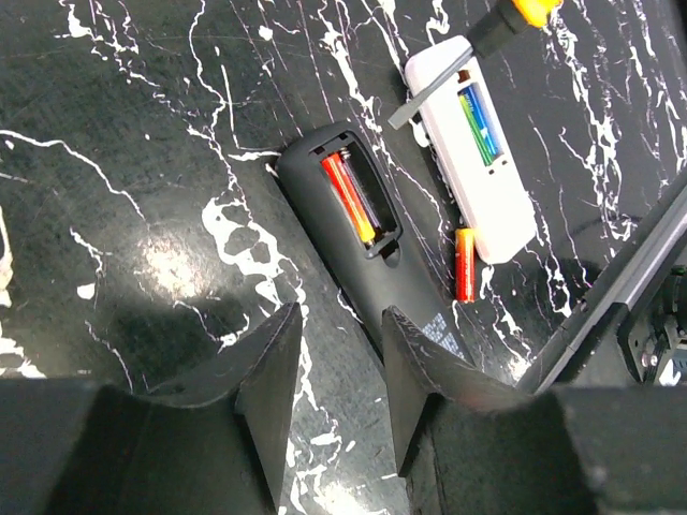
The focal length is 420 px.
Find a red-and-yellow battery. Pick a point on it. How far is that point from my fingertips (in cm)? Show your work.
Where the fingertips would meet: at (339, 315), depth ~ 14.9 cm
Red-and-yellow battery: at (464, 235), depth ~ 24.7 cm
Forward = object depth - fingertip depth = 24.7 - 14.9 = 9.8 cm
Right of the fingertips ~ 7.2 cm
Down from the fingertips ~ -3.5 cm
Total distance = sqrt(forward**2 + right**2 + down**2) = sqrt(9.8**2 + 7.2**2 + (-3.5)**2) = 12.7 cm
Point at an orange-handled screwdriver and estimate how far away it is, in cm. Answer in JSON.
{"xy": [509, 16], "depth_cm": 13.5}
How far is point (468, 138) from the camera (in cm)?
23.4
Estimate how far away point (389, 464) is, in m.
0.226
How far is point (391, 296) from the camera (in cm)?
20.6
